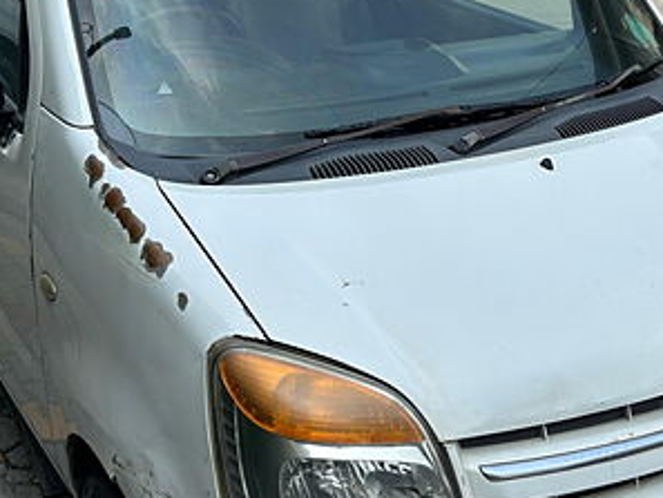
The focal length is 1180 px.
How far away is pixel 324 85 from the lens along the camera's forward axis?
2.59 metres

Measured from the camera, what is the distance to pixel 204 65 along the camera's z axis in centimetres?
254

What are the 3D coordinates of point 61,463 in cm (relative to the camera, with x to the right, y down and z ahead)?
(-61, 48, 265)

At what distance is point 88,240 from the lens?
7.58 feet

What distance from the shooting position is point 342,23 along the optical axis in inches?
108

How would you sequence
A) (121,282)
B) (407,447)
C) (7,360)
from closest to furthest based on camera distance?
(407,447), (121,282), (7,360)

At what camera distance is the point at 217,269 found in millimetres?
2017

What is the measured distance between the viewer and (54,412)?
103 inches

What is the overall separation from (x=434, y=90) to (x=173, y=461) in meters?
1.09

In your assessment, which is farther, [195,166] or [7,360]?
[7,360]

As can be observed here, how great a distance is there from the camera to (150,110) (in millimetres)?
2430

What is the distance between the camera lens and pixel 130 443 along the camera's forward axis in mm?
2147

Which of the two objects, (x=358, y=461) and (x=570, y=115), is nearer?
(x=358, y=461)

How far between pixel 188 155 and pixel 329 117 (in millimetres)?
338

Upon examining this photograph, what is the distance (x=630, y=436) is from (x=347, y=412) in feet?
1.57

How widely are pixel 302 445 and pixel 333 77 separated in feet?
3.41

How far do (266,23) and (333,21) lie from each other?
171 mm

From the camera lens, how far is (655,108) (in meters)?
2.65

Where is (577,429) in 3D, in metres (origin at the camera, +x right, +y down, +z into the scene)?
(0.40, 0.29, 1.90)

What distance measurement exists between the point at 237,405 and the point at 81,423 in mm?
628

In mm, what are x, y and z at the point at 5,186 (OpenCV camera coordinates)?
(-764, -146, 2789)

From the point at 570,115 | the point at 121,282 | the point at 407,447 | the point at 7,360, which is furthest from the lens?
the point at 7,360

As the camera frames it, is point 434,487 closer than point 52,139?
Yes
